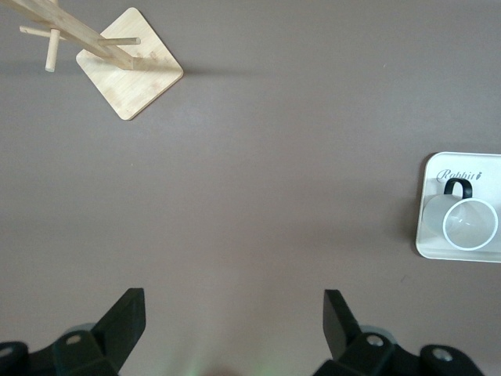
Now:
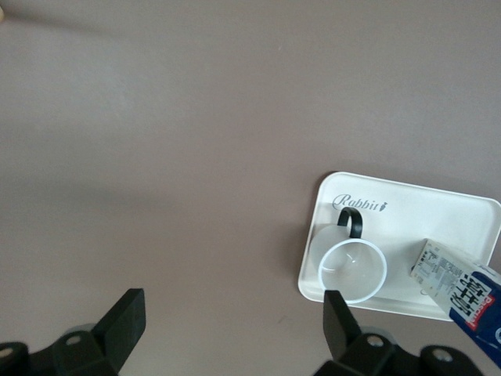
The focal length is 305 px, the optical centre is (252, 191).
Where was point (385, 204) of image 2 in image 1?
[480, 173]
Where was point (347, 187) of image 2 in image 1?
[448, 163]
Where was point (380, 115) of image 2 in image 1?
[468, 104]
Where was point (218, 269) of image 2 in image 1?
[350, 241]
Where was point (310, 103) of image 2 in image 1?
[410, 102]
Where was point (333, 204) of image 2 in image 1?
[437, 178]
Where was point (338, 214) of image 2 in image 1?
[443, 185]
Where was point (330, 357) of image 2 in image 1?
on the gripper
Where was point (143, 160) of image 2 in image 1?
[286, 163]
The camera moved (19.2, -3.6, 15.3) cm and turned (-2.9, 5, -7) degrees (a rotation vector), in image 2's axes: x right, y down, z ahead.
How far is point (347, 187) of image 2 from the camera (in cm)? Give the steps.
Match in image 1: (448, 163)
Lens distortion: small
With the camera's turn undone = (448, 163) rotated by (2.9, -5, 7) degrees = (416, 171)
Shift in x = 416 - 347 = 69 px
Pixels from centre = 416 - 252 = 164 px
Depth = (focal length * move right - pixels from centre * move ahead) / shift = (305 * 19.2 - 164 * 15.3) / 69 = (5856 - 2509.2) / 69 = 3346.8 / 69 = 48.5 cm
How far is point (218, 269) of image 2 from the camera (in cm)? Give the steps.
Match in image 1: (350, 241)
Lens distortion: small
With the camera's turn undone = (350, 241) rotated by (2.9, -5, 7) degrees = (315, 234)
Shift in x = 315 - 218 = 97 px
Pixels from centre = 315 - 252 = 63 px
Depth = (focal length * move right - pixels from centre * move ahead) / shift = (305 * 19.2 - 63 * 15.3) / 97 = (5856 - 963.9) / 97 = 4892.1 / 97 = 50.4 cm
